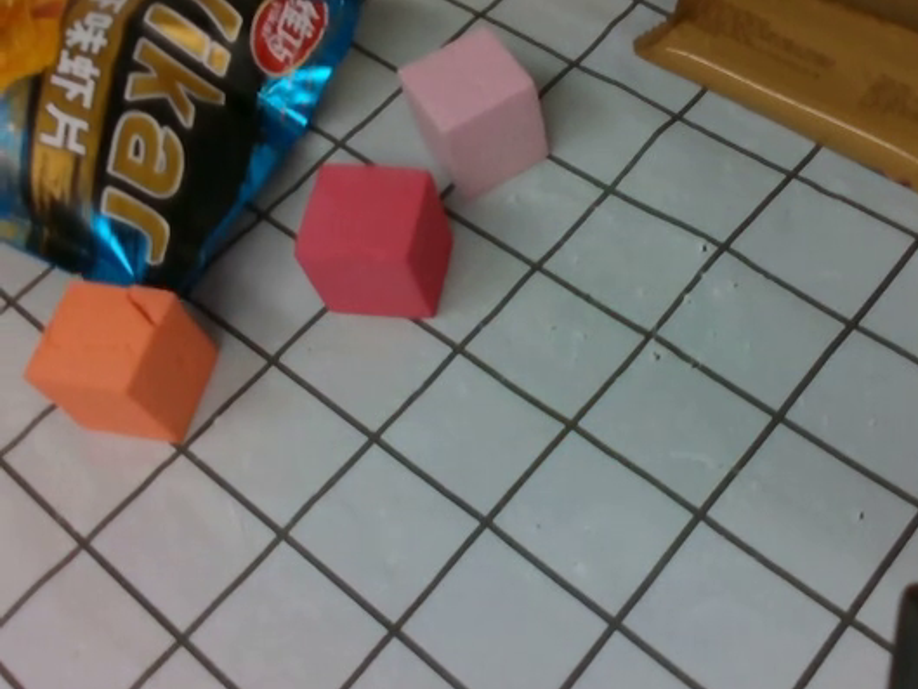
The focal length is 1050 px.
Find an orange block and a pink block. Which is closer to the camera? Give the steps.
Orange block: at (125, 361), depth ≈ 30.4 cm
Pink block: at (472, 98), depth ≈ 34.5 cm
Compare the depths: 30.4 < 34.5
Answer: orange block
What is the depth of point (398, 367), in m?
0.337
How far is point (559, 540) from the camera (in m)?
0.303
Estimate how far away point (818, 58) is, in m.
0.365
